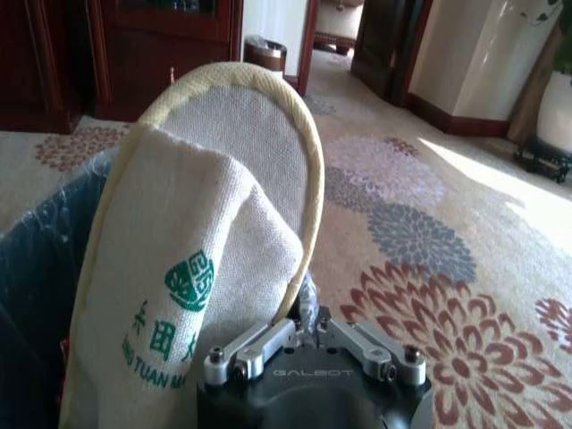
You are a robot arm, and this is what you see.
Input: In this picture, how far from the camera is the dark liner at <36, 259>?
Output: Approximately 18.8 cm
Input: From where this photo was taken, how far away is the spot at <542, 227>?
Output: Approximately 121.9 cm
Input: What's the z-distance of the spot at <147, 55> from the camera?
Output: Approximately 114.9 cm
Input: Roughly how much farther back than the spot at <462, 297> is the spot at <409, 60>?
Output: Approximately 128.5 cm
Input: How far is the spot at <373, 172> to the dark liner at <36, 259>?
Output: Approximately 123.3 cm
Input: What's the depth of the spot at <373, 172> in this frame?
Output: Approximately 128.5 cm
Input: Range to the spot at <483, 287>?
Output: Approximately 86.3 cm
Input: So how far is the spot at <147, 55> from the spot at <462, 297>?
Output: Approximately 128.0 cm
